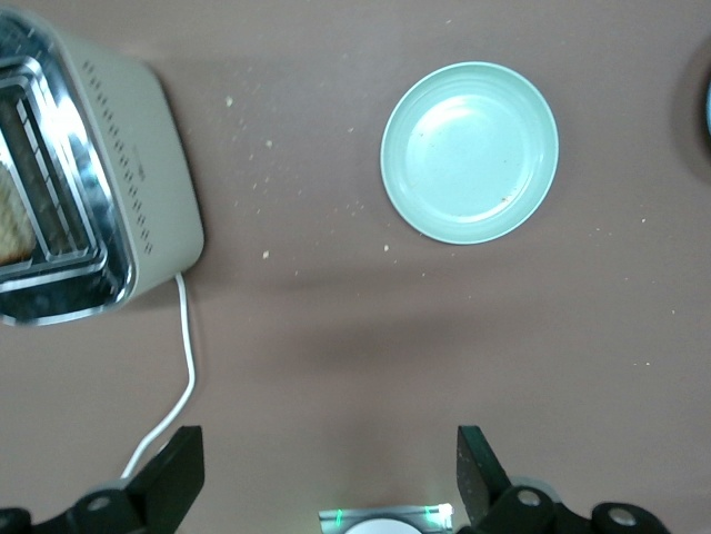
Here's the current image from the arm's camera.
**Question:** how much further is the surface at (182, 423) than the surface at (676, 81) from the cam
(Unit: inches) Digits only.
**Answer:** 5.1

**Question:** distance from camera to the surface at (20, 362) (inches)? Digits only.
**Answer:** 23.3

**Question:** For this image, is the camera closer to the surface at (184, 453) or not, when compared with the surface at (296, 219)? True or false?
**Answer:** true

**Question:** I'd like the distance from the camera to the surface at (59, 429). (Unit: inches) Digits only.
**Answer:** 24.3

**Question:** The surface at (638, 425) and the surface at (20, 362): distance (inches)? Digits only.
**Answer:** 33.7

